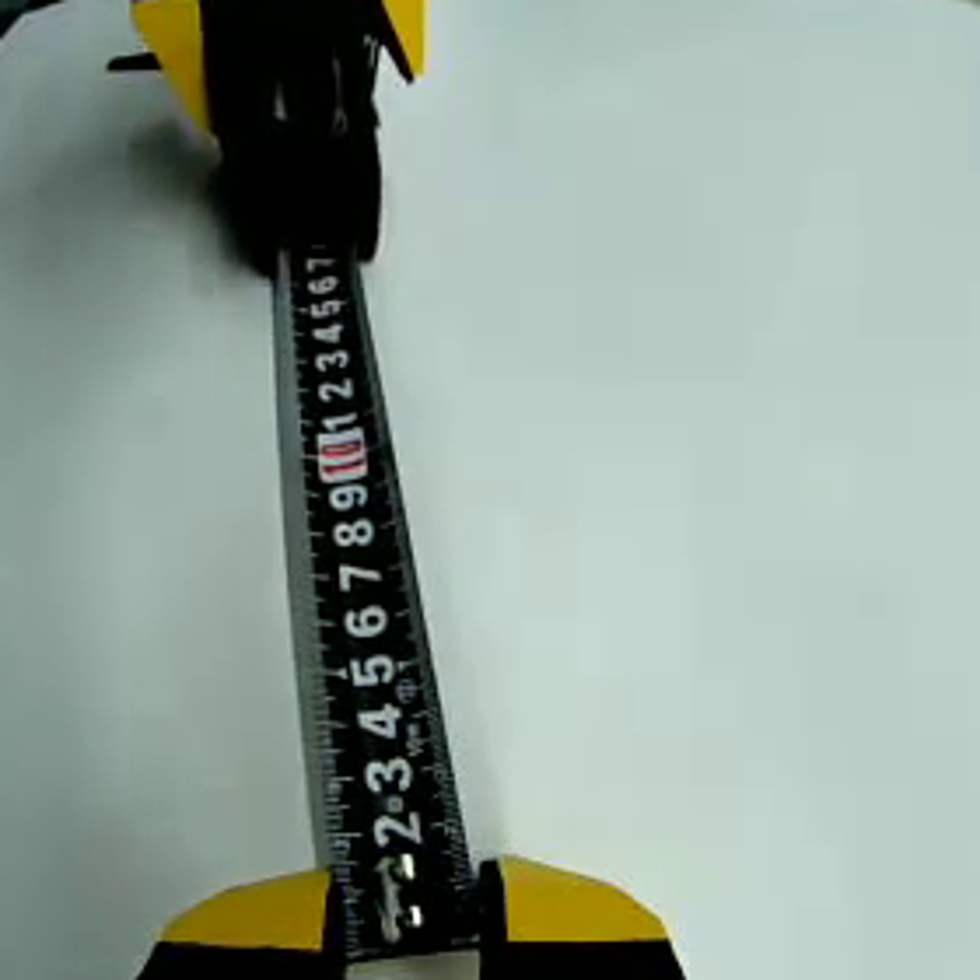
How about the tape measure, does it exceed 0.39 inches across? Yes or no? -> yes
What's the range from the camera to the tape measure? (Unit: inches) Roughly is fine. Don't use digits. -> five inches
